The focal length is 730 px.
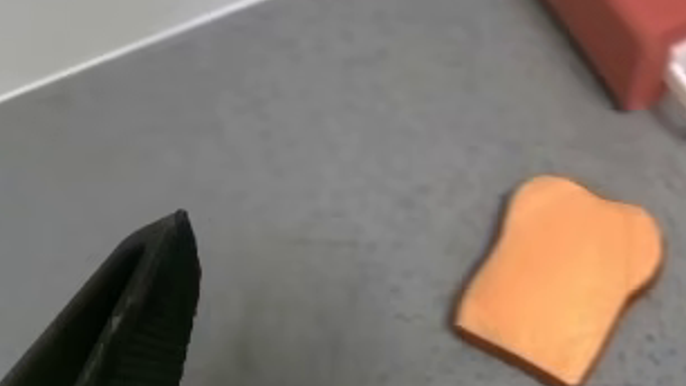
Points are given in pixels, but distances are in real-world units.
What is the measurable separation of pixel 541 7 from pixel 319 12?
0.540ft

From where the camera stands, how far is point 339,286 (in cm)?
45.0

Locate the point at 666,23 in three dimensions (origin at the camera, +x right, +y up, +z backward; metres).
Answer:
(0.183, 0.095, -0.400)

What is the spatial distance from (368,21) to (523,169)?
0.170 meters

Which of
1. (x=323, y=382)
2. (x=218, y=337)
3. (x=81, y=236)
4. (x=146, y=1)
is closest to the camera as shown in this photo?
(x=323, y=382)

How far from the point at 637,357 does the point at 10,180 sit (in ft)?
1.448

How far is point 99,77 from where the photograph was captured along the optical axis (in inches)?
22.57

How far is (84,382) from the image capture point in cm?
8.4

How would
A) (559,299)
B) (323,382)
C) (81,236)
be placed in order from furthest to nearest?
1. (81,236)
2. (323,382)
3. (559,299)

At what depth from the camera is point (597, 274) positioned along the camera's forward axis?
396 mm

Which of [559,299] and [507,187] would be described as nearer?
[559,299]

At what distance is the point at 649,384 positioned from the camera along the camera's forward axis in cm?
38.3

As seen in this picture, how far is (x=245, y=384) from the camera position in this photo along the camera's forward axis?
1.411ft

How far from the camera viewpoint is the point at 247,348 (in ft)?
1.447

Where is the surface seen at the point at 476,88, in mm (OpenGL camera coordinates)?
(93, 71, -501)

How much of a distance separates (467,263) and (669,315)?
4.80 inches

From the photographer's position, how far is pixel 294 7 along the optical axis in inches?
22.42

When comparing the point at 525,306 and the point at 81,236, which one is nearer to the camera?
the point at 525,306

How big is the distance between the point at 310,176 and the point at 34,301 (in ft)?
0.648

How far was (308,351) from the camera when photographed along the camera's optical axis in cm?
43.2

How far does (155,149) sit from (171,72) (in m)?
0.066

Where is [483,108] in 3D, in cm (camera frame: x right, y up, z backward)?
(9.6, 5.6, -49.2)

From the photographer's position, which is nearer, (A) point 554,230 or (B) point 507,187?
(A) point 554,230
